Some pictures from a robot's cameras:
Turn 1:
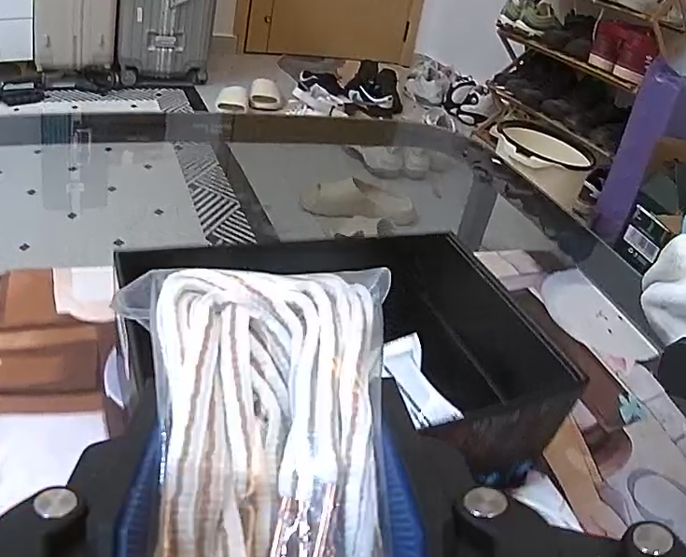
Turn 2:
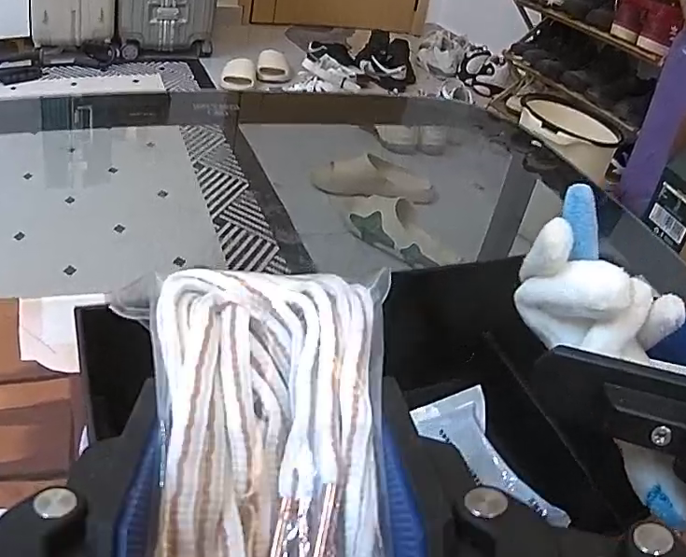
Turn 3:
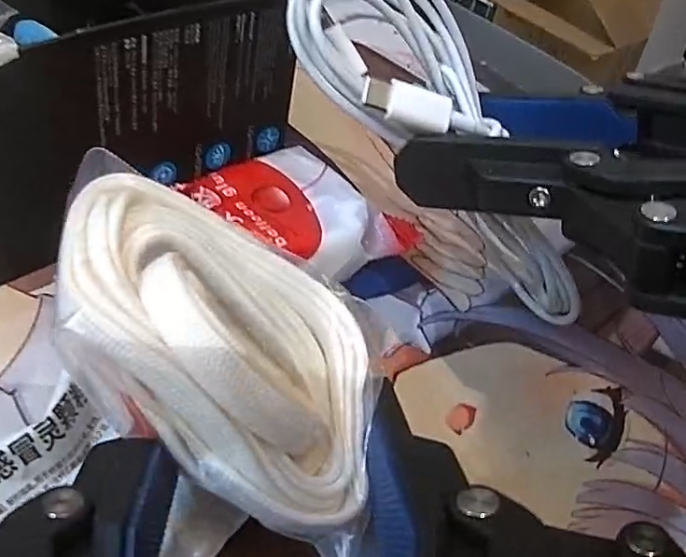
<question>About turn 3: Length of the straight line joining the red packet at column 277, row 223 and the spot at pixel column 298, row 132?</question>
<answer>Approximately 3.6in</answer>
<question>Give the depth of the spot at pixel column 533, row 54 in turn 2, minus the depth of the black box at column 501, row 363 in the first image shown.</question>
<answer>57.3in</answer>
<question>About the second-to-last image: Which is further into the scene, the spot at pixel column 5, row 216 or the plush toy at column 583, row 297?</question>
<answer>The spot at pixel column 5, row 216</answer>
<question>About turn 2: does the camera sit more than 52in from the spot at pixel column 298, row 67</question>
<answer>Yes</answer>
